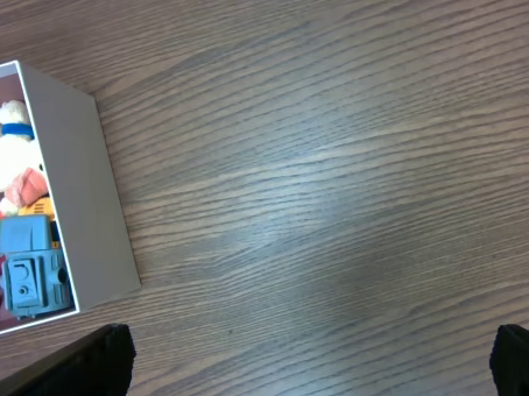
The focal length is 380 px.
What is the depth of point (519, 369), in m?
0.083
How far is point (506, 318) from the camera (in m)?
0.344
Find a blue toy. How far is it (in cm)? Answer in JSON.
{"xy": [34, 267], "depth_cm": 29.3}
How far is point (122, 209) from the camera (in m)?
0.362
